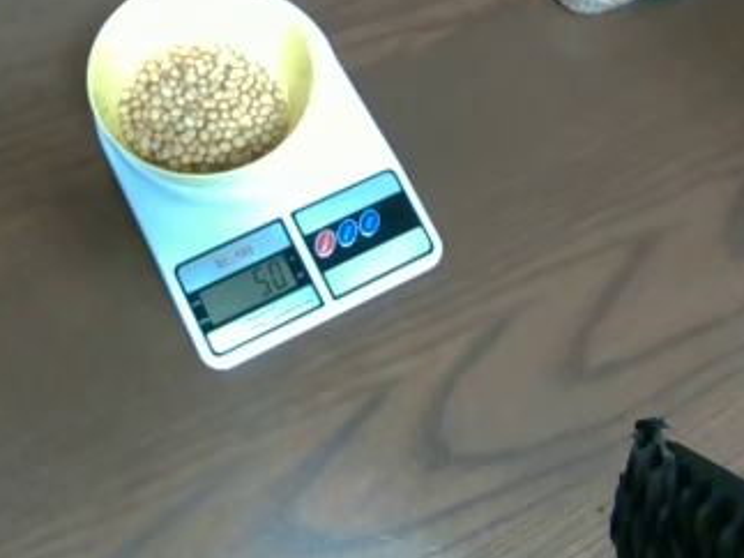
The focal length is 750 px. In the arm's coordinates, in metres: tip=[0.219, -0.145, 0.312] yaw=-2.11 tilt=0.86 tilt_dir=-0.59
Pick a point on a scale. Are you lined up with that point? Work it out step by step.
Scale: at (286, 238)
Spot straight below the gripper: (239, 519)
Gap right in the image: about 0.023 m
Gap up in the image: about 0.148 m
Image right, in the arm's axes = (cos(yaw), sin(yaw)) = (cos(-2.11), sin(-2.11)) = (-0.513, -0.858)
Image up, in the arm's axes = (-sin(yaw), cos(yaw)) = (0.858, -0.513)
Move = gap right * image right + gap up * image up = 0.023 * (-0.513, -0.858) + 0.148 * (0.858, -0.513) = (0.115, -0.096) m
Goal = tip + move = (0.219, -0.145) + (0.115, -0.096) = (0.334, -0.241) m
Length of the move = sqrt(0.115^2 + (-0.096)^2) = 0.150 m
Lined up (within 0.02 m)? 0.150 >= 0.02, so no
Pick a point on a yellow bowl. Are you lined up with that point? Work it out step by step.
Yellow bowl: at (194, 10)
Spot straight below the gripper: (239, 519)
Gap right in the image: about -0.032 m
Gap up in the image: about 0.262 m
Image right, in the arm's axes = (cos(yaw), sin(yaw)) = (cos(-2.11), sin(-2.11)) = (-0.513, -0.858)
Image up, in the arm's axes = (-sin(yaw), cos(yaw)) = (0.858, -0.513)
Move = gap right * image right + gap up * image up = -0.032 * (-0.513, -0.858) + 0.262 * (0.858, -0.513) = (0.241, -0.107) m
Goal = tip + move = (0.219, -0.145) + (0.241, -0.107) = (0.460, -0.252) m
Length of the move = sqrt(0.241^2 + (-0.107)^2) = 0.264 m
Lined up (within 0.02 m)? 0.264 >= 0.02, so no
